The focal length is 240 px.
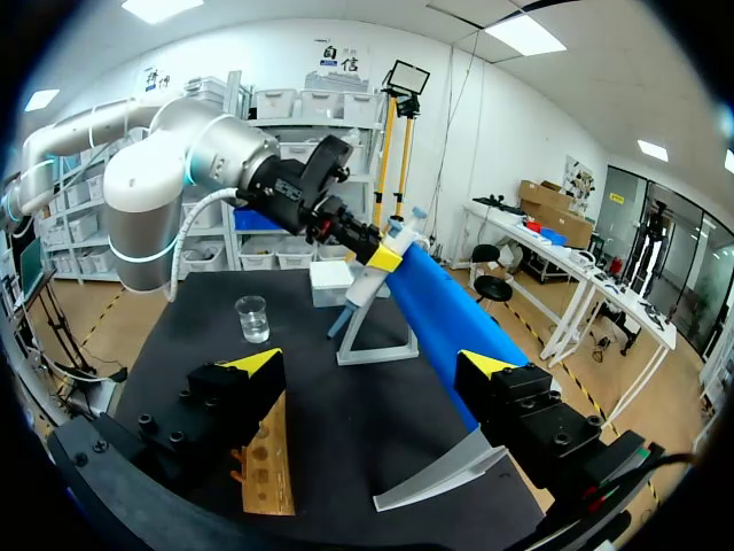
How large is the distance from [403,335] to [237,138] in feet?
1.607

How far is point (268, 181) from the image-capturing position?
227mm

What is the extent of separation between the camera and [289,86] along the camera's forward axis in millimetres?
1675

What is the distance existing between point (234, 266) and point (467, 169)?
261.3cm

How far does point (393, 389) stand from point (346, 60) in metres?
2.542

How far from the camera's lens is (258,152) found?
0.220 meters

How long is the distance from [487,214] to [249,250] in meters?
2.181

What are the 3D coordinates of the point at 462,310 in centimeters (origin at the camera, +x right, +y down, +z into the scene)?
(7.4, 3.5, 18.6)

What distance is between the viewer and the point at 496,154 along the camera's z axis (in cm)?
246.2

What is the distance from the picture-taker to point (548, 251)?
139.5 centimetres

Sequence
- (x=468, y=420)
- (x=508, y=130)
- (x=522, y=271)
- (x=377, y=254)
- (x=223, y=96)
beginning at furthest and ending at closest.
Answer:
(x=522, y=271)
(x=508, y=130)
(x=223, y=96)
(x=377, y=254)
(x=468, y=420)

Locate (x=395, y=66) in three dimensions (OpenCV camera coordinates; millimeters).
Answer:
(148, -1296, 1148)

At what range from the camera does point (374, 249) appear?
0.259 metres

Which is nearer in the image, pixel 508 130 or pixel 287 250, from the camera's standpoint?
pixel 287 250

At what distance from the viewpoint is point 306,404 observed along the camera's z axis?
0.349m

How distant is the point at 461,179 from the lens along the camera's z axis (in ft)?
8.266

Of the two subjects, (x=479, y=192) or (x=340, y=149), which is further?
(x=479, y=192)

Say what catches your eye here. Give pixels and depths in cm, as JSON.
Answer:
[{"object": "metal stand", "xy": [377, 334], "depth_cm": 53.1}, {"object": "pipette", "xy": [365, 282], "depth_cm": 31.4}, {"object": "tip box", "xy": [334, 282], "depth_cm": 58.8}]
